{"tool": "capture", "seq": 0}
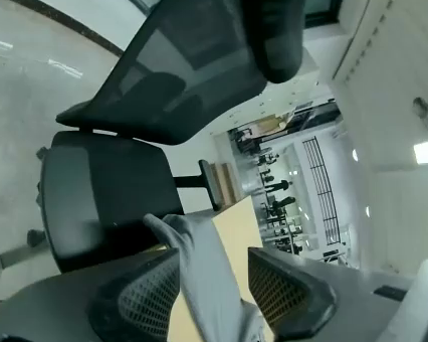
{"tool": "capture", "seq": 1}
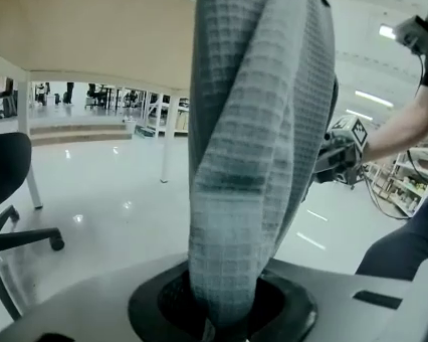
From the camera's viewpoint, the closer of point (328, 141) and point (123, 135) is point (328, 141).
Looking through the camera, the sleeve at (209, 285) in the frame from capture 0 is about 19.6 centimetres away.
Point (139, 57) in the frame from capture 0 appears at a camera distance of 24.6 centimetres.
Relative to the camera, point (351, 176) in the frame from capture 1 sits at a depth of 29.1 centimetres.
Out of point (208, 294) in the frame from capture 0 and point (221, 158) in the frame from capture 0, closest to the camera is point (208, 294) in the frame from capture 0.
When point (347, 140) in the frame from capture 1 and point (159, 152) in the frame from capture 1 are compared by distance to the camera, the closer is point (347, 140) in the frame from capture 1.
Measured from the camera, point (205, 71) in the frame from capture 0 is 37.0 centimetres away.
